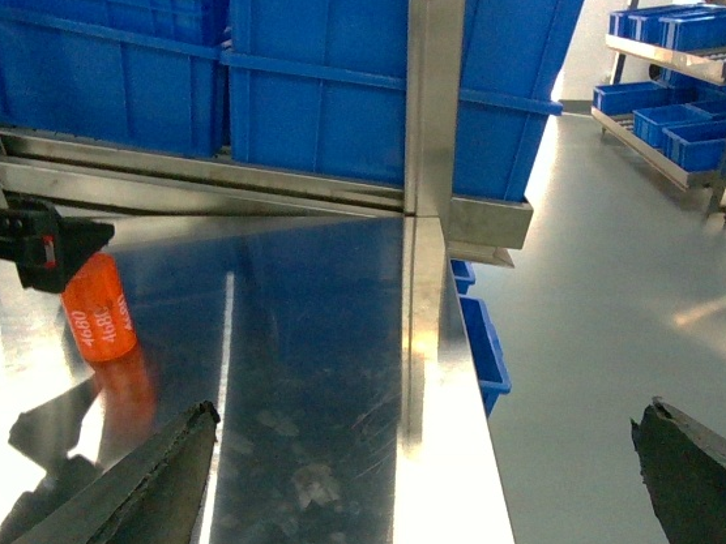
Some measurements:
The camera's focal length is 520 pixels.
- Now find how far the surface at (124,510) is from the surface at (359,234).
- Approx. 0.63 meters
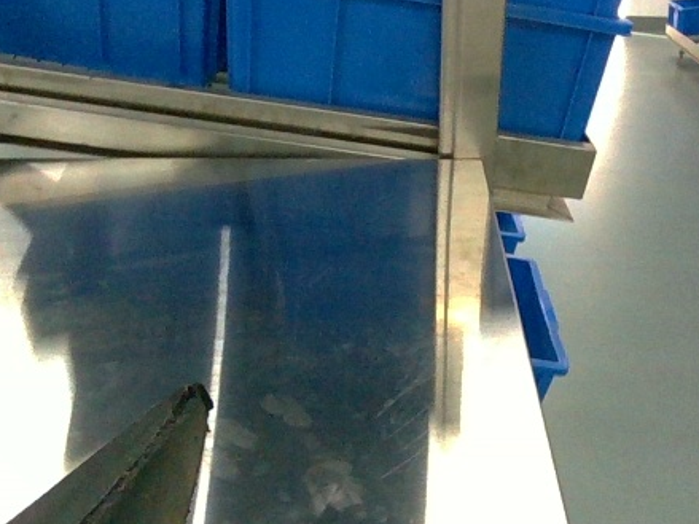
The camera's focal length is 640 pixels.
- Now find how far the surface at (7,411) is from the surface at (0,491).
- Approx. 0.07 meters
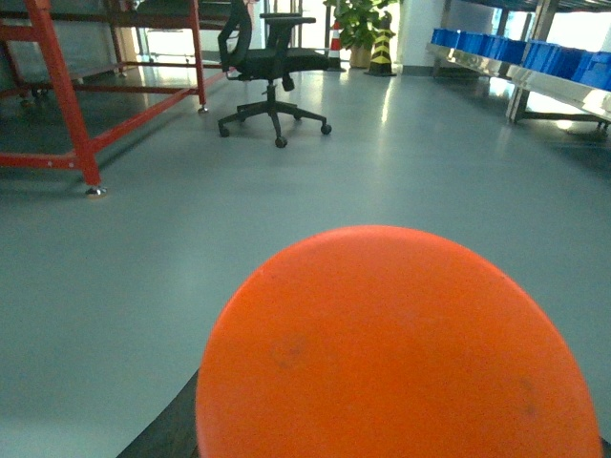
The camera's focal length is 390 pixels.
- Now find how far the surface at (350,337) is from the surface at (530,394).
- Approx. 0.03 meters
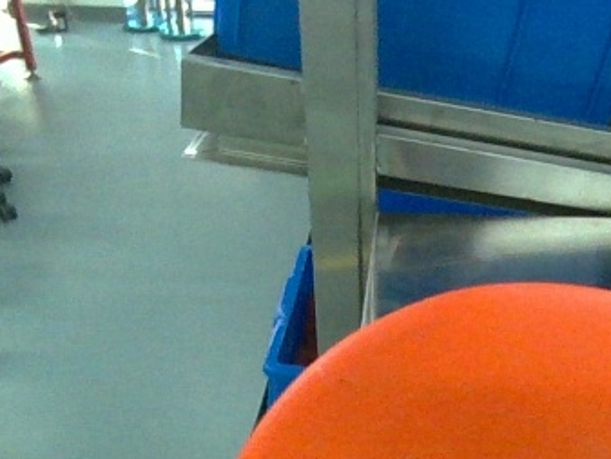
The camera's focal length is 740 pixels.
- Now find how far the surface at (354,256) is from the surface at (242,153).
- Approx. 0.16 meters
